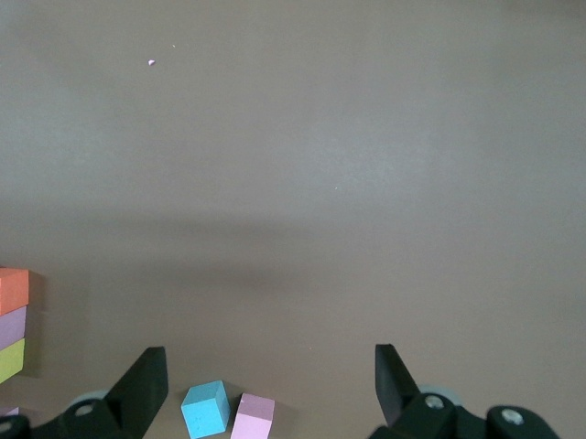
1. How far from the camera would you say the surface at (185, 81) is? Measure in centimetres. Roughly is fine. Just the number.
58
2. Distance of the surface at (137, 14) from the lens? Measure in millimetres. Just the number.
575
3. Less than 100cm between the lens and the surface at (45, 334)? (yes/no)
Yes
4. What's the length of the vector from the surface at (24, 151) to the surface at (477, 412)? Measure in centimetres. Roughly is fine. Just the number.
91
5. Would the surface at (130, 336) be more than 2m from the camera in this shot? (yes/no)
No
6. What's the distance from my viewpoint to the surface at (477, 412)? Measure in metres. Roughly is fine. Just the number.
0.62
